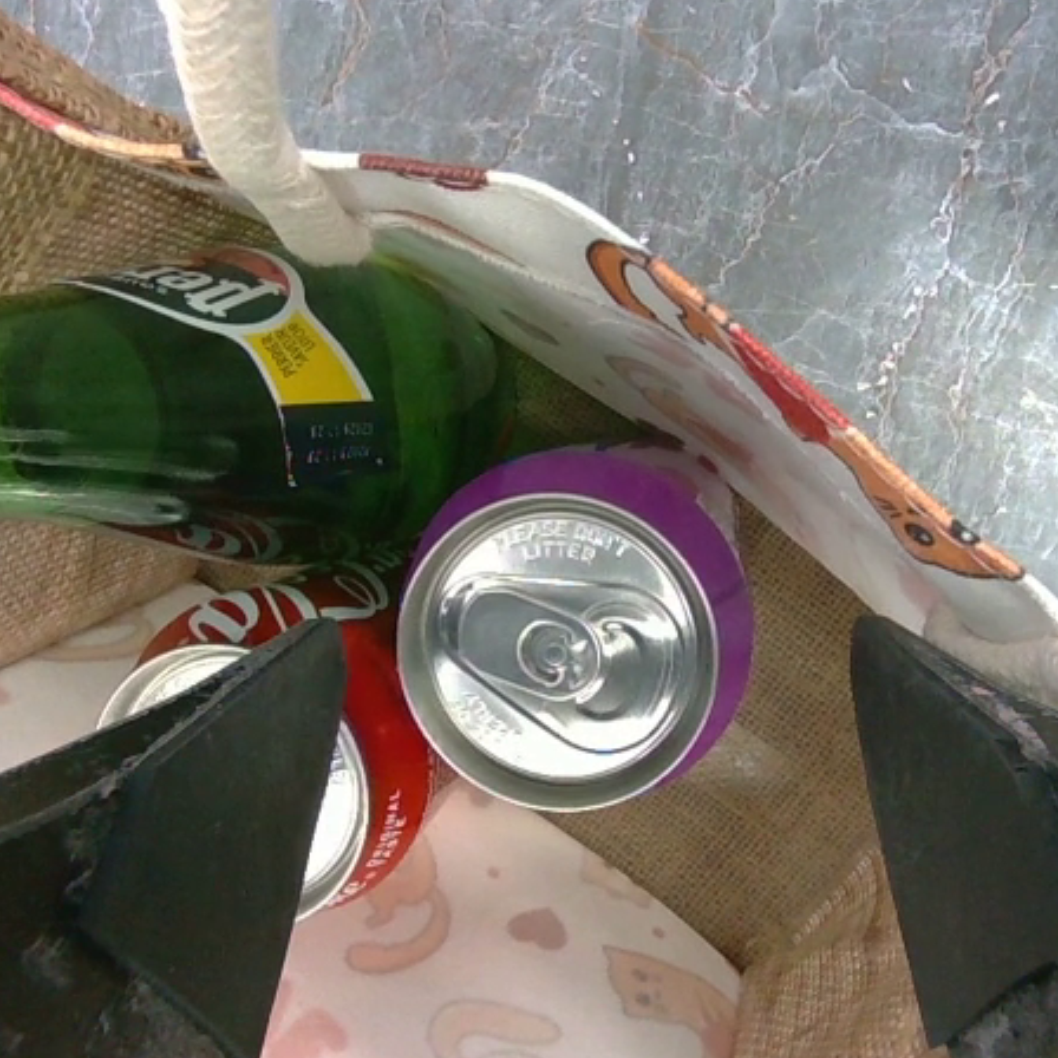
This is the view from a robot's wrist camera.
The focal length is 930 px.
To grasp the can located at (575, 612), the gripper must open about 6.1 cm.
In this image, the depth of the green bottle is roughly 14.1 cm.
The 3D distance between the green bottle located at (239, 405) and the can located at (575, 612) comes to 6.1 cm.
